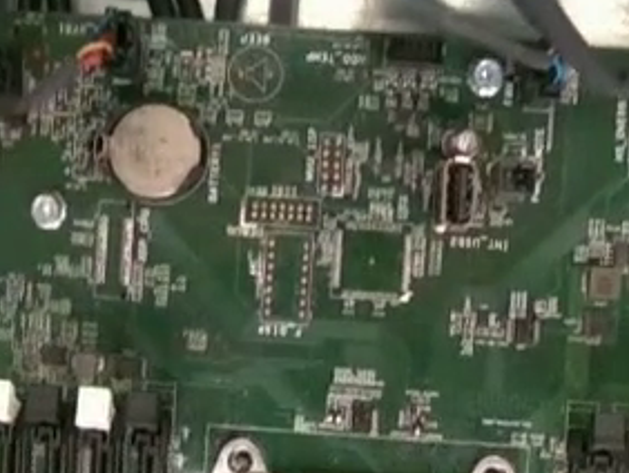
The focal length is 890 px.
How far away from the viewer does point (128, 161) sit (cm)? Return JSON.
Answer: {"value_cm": 19.1}
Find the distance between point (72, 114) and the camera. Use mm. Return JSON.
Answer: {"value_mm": 197}
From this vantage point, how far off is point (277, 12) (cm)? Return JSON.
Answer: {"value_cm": 21.2}
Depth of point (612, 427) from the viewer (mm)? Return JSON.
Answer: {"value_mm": 176}
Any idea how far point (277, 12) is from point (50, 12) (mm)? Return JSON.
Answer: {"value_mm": 52}
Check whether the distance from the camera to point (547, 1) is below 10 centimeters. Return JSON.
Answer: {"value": false}
